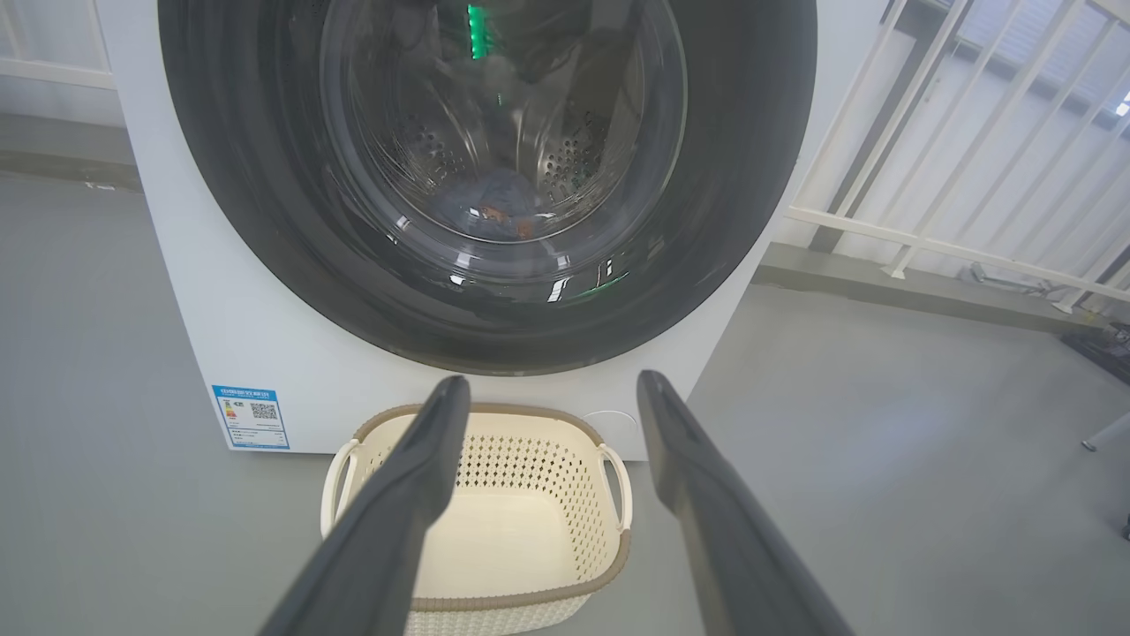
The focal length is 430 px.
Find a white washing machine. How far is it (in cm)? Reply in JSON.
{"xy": [464, 184], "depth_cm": 39.8}
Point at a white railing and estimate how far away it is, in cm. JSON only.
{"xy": [994, 191], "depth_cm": 133.9}
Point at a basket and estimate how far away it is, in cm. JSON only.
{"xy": [527, 535], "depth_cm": 52.8}
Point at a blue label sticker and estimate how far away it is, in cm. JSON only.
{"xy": [249, 405], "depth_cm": 47.1}
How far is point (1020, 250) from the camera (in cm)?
151.4
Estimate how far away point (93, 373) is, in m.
0.57
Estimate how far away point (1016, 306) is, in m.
1.50
